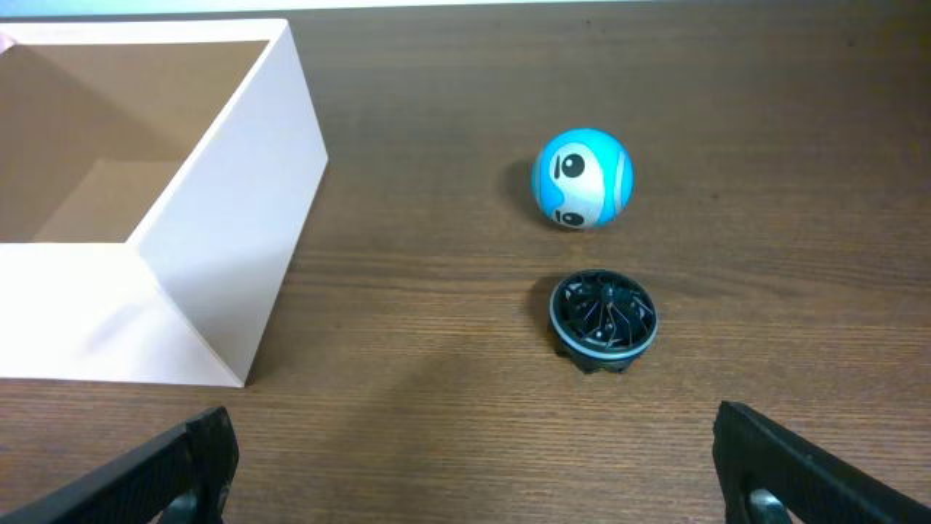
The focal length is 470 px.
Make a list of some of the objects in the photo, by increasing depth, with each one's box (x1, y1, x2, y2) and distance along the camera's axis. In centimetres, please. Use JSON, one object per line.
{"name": "black plastic strainer", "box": [550, 269, 658, 373], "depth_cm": 22.8}
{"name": "blue ball", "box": [532, 128, 634, 229], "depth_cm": 26.0}
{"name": "white box", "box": [0, 19, 327, 386], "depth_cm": 35.1}

